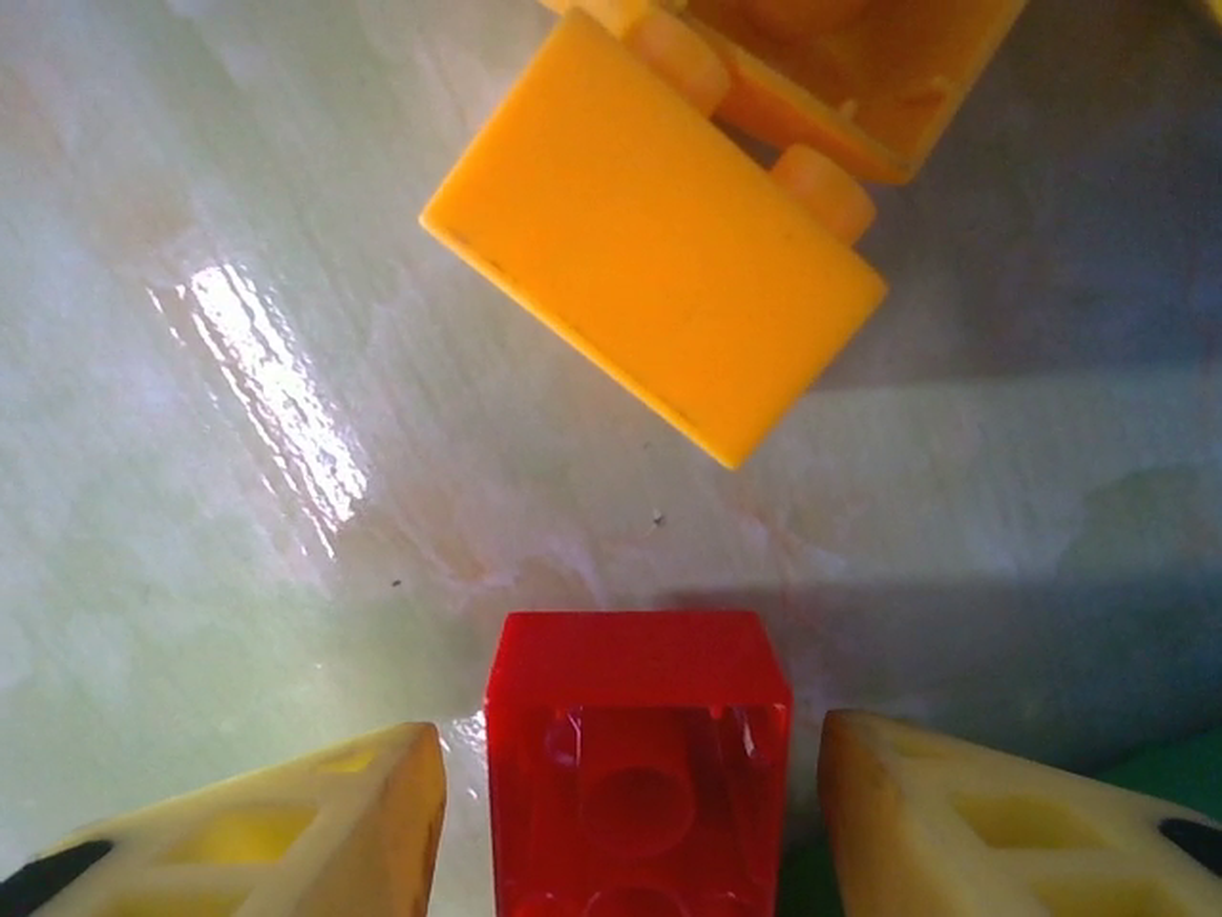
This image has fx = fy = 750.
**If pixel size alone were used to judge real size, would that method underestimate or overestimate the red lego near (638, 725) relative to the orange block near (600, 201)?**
underestimate

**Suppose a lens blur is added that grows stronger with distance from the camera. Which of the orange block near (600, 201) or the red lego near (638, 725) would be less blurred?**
the orange block

